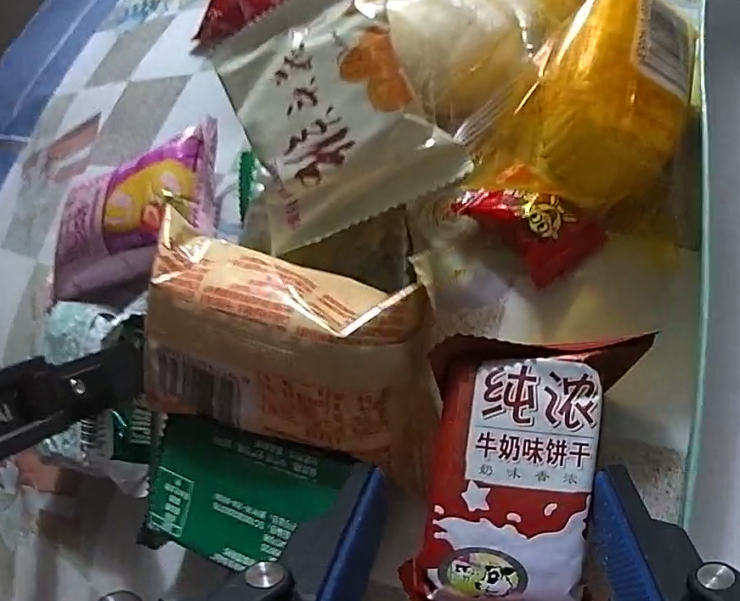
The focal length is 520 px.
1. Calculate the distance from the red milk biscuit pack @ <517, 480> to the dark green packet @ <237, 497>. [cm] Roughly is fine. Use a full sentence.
A straight line from the red milk biscuit pack @ <517, 480> to the dark green packet @ <237, 497> would be 8 cm long.
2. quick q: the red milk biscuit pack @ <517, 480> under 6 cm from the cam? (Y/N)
N.
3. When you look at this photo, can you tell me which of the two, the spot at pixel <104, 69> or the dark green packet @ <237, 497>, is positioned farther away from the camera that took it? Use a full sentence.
Seen from the camera, of the spot at pixel <104, 69> and the dark green packet @ <237, 497> the further one is the spot at pixel <104, 69>.
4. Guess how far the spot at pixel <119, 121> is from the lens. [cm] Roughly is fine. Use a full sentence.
The spot at pixel <119, 121> sits 28 cm from the camera.
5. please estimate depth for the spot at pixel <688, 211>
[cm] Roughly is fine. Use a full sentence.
From the lens, the spot at pixel <688, 211> is about 14 cm away.
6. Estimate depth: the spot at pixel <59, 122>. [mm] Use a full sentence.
The spot at pixel <59, 122> sits 318 mm from the camera.
